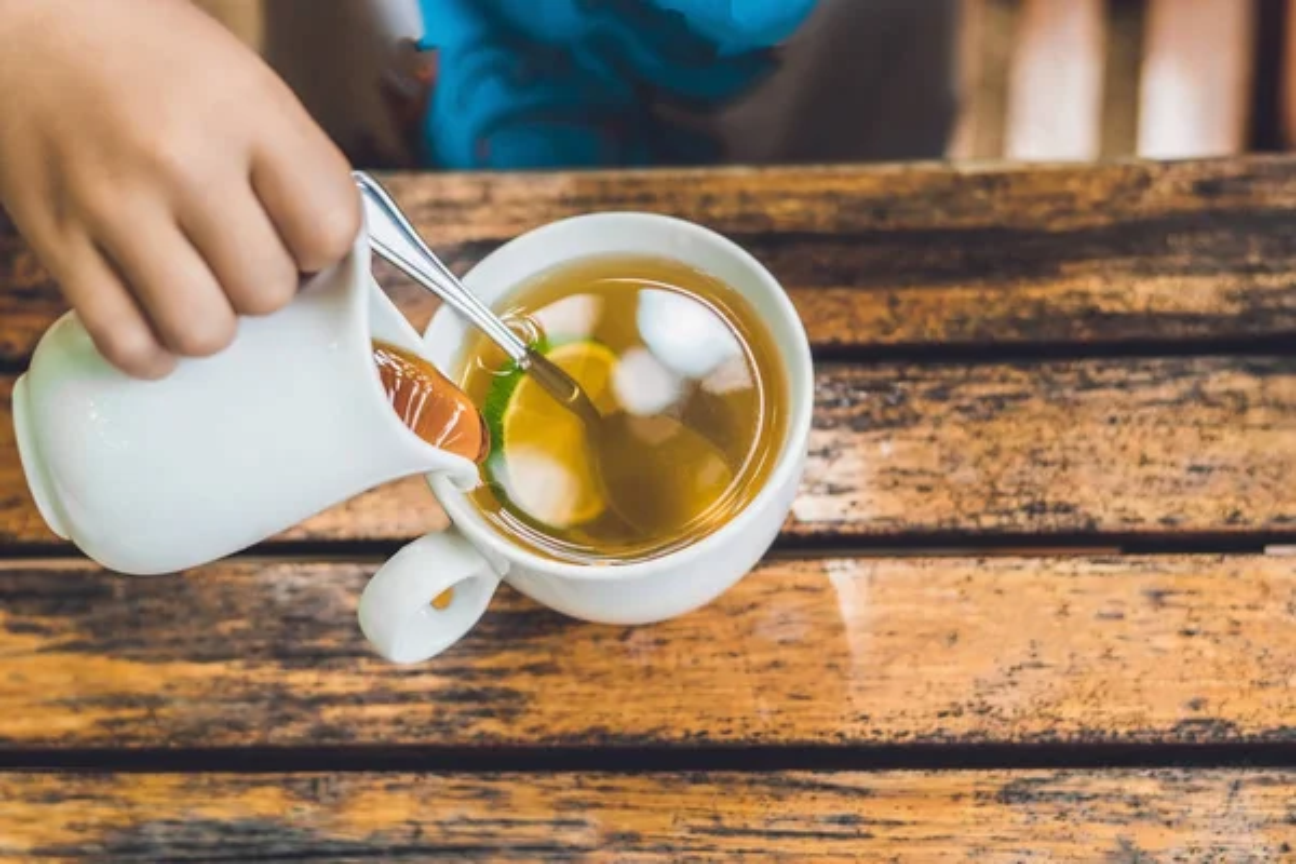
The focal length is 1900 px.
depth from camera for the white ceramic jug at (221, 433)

387 millimetres

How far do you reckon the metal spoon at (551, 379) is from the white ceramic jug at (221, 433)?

118 millimetres

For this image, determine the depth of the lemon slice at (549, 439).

489 millimetres

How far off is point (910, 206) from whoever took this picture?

530 millimetres

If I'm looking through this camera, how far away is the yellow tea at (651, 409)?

493 millimetres

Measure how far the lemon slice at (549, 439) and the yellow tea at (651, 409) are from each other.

28 millimetres

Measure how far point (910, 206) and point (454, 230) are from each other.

128 millimetres

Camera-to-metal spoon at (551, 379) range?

486 millimetres

